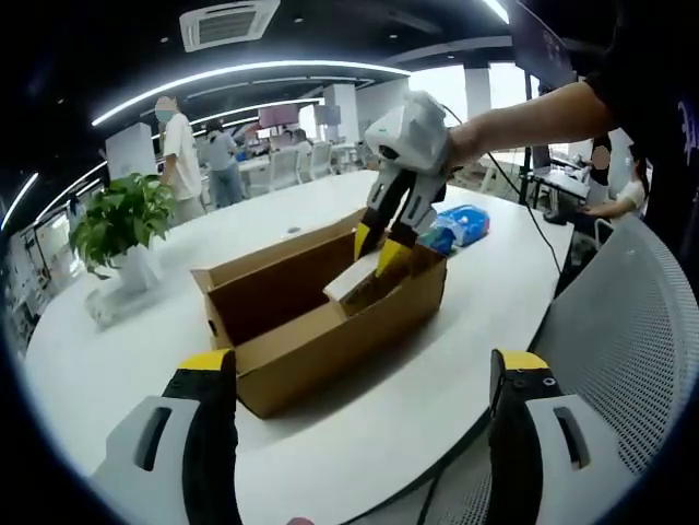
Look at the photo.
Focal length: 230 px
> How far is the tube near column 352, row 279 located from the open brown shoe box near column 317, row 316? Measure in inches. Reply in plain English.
It comes to 4.5 inches.
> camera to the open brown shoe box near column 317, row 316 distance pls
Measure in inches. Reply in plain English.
13.2 inches from the camera.
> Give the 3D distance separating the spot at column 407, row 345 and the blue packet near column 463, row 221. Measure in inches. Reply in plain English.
roughly 13.0 inches
